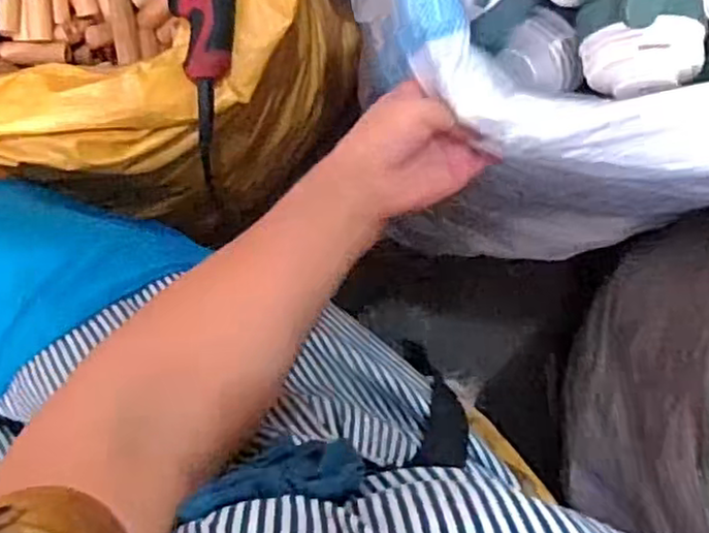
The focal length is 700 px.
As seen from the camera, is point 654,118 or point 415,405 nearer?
point 654,118

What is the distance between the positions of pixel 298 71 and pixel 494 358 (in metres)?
0.573

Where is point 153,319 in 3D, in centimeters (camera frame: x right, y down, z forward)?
(-10.1, 2.4, 35.2)

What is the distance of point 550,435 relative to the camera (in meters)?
1.114

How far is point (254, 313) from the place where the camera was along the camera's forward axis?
1.219ft

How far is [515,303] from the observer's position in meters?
1.122

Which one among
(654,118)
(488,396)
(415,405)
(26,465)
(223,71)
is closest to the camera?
(26,465)

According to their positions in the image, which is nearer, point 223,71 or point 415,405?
point 415,405

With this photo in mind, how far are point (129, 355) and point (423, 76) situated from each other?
0.813 feet

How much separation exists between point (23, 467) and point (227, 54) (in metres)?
0.414

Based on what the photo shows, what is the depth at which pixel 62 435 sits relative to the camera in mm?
310

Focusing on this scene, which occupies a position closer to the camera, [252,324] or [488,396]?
[252,324]

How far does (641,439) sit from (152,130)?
63.1 cm

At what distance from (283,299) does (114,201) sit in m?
0.411

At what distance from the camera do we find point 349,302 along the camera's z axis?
109.7 cm

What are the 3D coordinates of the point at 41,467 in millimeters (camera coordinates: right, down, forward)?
(-130, 81, 297)

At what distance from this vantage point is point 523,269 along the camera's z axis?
111.4cm

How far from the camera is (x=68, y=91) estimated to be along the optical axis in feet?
1.881

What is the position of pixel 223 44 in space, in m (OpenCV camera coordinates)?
(-0.118, -0.201, 0.601)

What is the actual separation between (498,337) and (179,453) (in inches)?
33.75

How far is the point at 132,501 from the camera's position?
30.0 cm

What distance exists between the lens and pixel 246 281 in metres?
0.378

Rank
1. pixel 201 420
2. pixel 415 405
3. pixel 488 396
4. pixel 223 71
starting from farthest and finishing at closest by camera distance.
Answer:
pixel 488 396 > pixel 223 71 > pixel 415 405 > pixel 201 420
